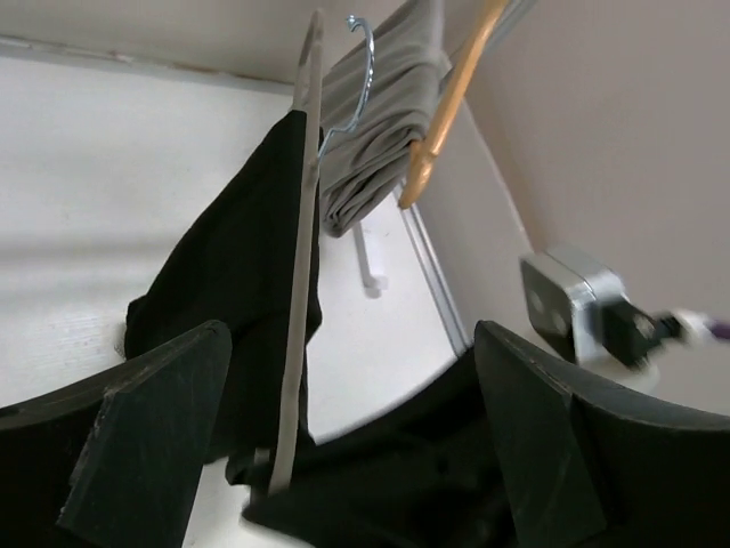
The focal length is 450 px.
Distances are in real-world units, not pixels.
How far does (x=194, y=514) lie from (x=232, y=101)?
566mm

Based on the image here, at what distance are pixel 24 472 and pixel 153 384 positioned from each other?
0.119 feet

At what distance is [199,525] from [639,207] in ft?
2.265

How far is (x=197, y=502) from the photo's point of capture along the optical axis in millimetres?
461

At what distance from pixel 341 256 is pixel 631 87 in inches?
18.96

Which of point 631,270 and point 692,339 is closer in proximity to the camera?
point 692,339

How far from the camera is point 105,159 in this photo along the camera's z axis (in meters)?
0.540

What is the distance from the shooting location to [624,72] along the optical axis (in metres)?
0.631

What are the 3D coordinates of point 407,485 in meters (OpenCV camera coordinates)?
(0.016, 0.081, 0.176)

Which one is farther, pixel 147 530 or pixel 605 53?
pixel 605 53

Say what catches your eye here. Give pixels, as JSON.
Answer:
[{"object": "light brown wooden hanger", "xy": [451, 102]}, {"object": "grey hanger", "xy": [300, 263]}, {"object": "black trousers", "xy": [228, 274]}]

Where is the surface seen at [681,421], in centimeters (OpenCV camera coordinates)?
(4.4, 2.0, 6.2)

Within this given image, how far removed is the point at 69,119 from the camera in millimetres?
533

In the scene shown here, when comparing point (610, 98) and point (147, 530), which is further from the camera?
point (610, 98)

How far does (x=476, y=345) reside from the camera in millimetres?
147

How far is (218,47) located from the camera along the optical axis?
665mm

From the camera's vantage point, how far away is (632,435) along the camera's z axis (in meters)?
0.061

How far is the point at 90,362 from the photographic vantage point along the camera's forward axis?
45.3 centimetres
